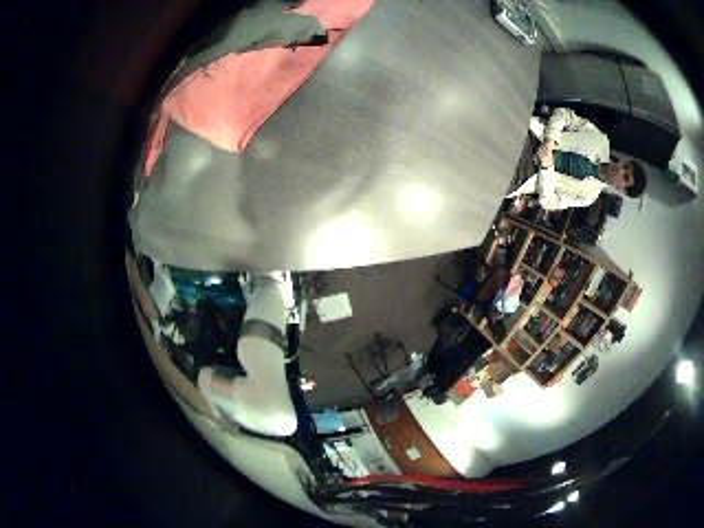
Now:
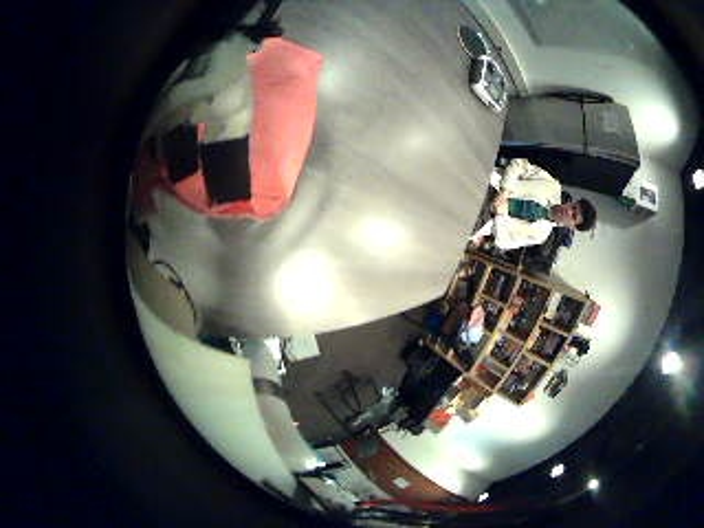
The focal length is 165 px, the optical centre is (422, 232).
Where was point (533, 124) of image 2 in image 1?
[571, 78]
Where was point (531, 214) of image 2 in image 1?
[579, 170]
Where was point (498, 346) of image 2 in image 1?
[533, 320]
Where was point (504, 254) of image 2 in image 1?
[548, 220]
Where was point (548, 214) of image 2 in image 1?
[598, 172]
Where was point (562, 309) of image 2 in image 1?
[603, 287]
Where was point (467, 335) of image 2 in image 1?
[502, 305]
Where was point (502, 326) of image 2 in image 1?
[540, 300]
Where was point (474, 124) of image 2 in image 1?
[504, 51]
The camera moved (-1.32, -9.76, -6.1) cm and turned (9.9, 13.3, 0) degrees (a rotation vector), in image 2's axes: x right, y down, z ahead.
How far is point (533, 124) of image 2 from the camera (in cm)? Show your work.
Same point in image 1: (571, 78)
Lens distortion: too large to triangulate
Depth by eye ≈ 156.7 cm
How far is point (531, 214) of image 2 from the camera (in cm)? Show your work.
Same point in image 1: (579, 170)
Lens distortion: too large to triangulate
Depth by eye ≈ 92.0 cm
